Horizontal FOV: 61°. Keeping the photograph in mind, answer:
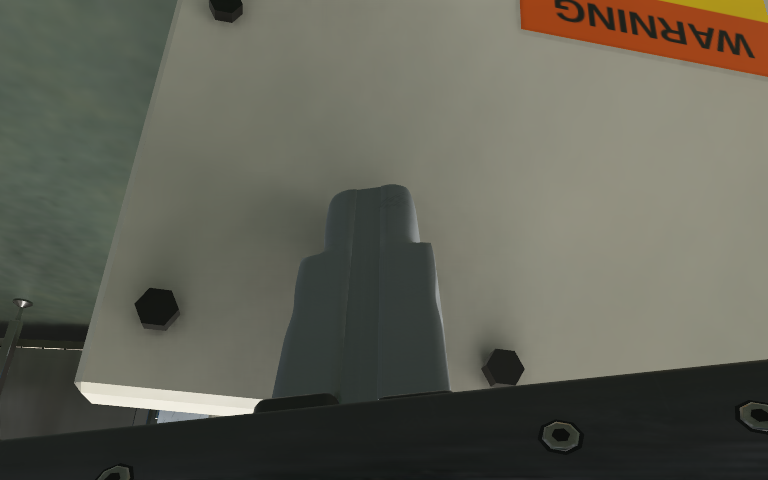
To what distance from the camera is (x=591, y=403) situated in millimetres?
73

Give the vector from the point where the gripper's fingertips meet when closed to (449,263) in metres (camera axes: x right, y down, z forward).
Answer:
(0.020, 0.011, 0.010)

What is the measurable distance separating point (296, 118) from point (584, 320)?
0.098 meters

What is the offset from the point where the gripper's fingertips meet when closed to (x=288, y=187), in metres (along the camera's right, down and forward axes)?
(-0.024, -0.010, 0.011)

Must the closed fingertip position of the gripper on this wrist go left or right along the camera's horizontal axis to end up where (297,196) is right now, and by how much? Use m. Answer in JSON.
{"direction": "left", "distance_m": 0.021}

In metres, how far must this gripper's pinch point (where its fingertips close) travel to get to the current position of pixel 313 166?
0.028

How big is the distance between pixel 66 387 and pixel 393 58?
2.688 metres

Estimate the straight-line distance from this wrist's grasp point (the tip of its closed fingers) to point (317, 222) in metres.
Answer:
0.017

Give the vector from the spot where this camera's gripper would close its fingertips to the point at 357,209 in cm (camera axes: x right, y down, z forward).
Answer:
(-0.4, -0.2, -1.5)

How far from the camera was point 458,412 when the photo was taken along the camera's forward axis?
7.5 cm

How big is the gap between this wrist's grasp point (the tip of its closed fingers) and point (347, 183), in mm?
20

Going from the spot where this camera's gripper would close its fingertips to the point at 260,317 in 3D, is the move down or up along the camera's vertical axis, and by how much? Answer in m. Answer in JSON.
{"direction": "down", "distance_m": 0.024}

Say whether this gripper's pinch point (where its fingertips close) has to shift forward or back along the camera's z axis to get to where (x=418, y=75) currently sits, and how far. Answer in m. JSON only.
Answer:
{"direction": "forward", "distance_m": 0.037}

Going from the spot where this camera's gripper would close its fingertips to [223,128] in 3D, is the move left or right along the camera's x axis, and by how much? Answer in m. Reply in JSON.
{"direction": "left", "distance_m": 0.042}

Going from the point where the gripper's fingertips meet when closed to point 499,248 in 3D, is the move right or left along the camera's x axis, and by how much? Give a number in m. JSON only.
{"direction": "right", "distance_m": 0.034}

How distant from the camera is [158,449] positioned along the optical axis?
3.03 inches

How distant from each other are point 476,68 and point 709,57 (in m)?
0.089

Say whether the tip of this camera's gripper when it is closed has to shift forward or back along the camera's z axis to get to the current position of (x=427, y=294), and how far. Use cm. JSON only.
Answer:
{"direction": "back", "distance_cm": 4.7}

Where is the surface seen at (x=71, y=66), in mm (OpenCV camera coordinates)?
(-594, -330, 1235)

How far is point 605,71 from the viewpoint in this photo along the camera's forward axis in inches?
8.58
